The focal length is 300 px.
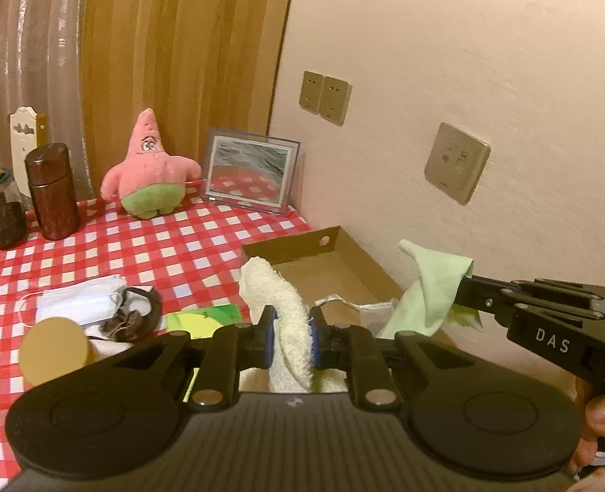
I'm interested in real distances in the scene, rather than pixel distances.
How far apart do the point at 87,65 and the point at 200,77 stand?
0.934 ft

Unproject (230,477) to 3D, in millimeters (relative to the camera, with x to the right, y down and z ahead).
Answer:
(-11, 38, 36)

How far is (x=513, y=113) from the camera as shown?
10.36 inches

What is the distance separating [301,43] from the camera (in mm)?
584

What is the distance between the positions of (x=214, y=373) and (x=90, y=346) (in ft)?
0.857

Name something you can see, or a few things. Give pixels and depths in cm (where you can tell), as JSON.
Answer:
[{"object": "white towel", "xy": [276, 295]}, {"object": "cardboard box", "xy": [330, 263], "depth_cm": 58.9}, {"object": "worktop", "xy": [163, 243], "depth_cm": 55.1}]

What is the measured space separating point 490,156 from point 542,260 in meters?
0.146

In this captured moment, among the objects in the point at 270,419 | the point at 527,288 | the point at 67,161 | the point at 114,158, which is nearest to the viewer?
the point at 270,419

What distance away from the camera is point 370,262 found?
0.528 metres

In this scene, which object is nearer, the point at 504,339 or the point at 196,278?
the point at 504,339

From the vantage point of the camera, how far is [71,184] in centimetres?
48.2

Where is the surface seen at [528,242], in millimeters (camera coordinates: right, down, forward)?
(278, -3, 285)

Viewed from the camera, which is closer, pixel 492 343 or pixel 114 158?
pixel 492 343

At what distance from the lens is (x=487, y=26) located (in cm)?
24.4

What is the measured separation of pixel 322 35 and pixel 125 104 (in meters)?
0.476

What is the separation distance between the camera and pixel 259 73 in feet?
2.213

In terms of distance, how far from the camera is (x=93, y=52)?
0.418 metres

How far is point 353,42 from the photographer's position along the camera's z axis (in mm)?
453
